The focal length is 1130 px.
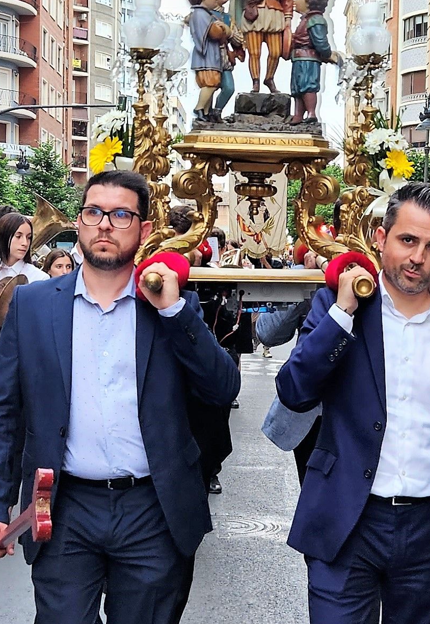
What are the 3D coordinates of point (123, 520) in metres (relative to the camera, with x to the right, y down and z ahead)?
(-0.27, 0.61, 3.29)

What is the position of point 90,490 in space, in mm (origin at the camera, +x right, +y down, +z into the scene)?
(-363, 524, 3318)

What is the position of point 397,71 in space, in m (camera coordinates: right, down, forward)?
(9.87, -13.01, 61.05)

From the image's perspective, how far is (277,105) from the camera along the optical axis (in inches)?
255

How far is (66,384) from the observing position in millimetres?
3307

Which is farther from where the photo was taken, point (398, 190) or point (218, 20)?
point (218, 20)

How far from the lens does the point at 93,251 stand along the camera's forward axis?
3.37m

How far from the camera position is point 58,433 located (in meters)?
3.30

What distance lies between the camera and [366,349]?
3294mm

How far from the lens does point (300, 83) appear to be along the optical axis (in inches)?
256

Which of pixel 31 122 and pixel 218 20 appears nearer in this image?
pixel 218 20

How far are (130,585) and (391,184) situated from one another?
370cm

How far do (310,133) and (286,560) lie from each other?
248 centimetres

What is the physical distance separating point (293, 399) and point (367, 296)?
1.27 feet

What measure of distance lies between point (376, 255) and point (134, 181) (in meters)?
2.85

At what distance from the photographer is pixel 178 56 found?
6652 mm

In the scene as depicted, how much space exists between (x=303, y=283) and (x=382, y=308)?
2494mm

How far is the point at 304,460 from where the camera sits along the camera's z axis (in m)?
4.93

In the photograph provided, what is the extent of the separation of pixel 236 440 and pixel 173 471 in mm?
7890

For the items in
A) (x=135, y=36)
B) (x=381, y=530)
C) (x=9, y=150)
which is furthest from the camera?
(x=9, y=150)

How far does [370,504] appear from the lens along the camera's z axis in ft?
10.7

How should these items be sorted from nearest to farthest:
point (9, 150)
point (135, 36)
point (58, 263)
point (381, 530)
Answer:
point (381, 530) → point (135, 36) → point (58, 263) → point (9, 150)

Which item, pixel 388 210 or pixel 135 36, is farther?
pixel 135 36
